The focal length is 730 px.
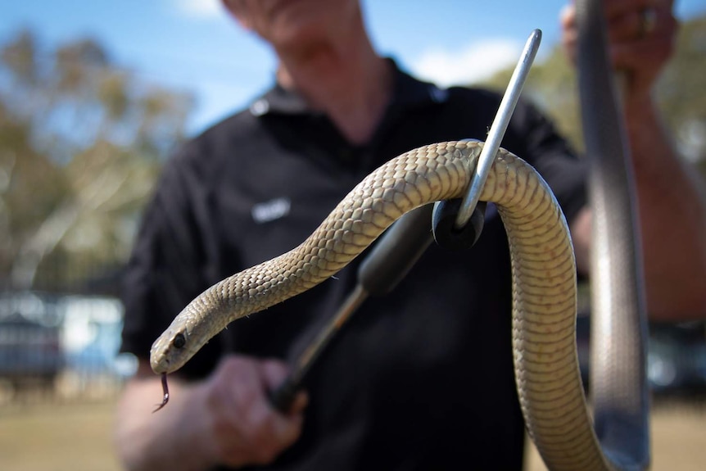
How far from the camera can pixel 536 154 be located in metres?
2.02

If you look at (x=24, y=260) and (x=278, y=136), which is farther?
(x=24, y=260)

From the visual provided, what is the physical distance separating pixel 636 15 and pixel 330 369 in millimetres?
1206

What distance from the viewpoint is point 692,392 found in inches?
523

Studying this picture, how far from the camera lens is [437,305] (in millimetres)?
1978

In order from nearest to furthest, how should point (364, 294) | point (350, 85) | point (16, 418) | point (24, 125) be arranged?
point (364, 294) → point (350, 85) → point (16, 418) → point (24, 125)

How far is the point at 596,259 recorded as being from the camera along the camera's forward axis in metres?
1.59

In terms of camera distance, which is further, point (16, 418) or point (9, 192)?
point (9, 192)

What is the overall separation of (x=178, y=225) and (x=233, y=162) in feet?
0.80

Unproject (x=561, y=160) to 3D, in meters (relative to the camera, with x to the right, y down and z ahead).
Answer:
(0.57, -0.20, 2.00)

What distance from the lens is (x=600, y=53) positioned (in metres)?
1.70

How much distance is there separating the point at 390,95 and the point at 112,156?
2727cm

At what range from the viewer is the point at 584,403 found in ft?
3.40

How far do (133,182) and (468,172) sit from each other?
29.0 meters

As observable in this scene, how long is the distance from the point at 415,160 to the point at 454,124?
114 centimetres

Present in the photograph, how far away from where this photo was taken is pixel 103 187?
28859 mm

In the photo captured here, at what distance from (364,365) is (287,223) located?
1.44 feet

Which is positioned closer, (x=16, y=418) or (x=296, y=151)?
(x=296, y=151)

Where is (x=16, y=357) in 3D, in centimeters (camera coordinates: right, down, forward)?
(-564, 205, 1228)

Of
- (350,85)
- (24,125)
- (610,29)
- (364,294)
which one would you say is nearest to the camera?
(364,294)

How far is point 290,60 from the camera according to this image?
7.23 ft

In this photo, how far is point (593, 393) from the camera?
5.07 ft

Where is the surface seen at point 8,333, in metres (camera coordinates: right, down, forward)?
(-5.77, 1.65, 12.27)
